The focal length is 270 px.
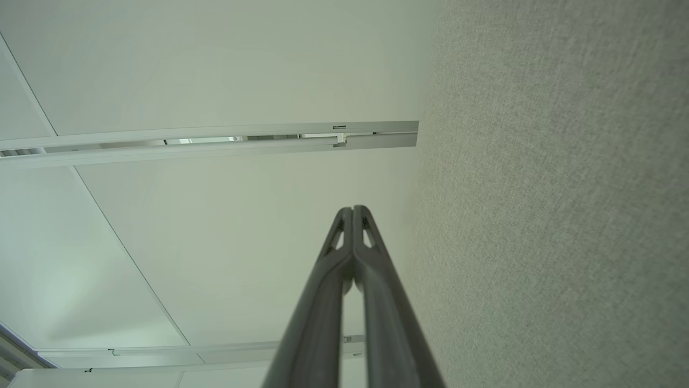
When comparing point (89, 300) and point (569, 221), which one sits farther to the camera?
point (89, 300)

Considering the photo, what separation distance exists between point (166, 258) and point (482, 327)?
41.47 inches

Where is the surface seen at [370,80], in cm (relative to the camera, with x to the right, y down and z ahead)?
(6.4, -28.1, 66.1)

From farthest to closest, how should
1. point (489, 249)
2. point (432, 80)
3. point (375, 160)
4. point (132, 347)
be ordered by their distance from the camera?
point (132, 347), point (375, 160), point (432, 80), point (489, 249)

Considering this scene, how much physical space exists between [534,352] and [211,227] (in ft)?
2.985

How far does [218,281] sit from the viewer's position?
1016 mm

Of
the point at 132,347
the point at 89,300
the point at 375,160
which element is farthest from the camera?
the point at 132,347

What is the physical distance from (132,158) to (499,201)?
2.981 feet

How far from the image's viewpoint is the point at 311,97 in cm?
67.7

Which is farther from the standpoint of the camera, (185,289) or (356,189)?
(185,289)

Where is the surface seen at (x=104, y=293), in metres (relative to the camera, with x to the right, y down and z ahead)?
(-0.956, 0.401, 1.011)

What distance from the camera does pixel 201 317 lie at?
113.1cm

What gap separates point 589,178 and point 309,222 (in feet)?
2.624

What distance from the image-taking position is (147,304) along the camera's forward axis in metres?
1.055

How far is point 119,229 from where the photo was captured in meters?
0.868

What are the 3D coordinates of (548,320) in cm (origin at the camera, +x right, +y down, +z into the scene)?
(12.7, 8.0, 16.2)

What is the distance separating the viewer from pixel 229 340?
1.230 m

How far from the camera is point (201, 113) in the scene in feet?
2.255

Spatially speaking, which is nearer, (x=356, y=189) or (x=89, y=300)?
(x=356, y=189)

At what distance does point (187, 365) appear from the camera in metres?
1.301

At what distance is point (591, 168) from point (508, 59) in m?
0.100

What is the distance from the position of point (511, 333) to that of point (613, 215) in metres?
0.120

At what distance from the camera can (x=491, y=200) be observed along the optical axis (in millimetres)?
213
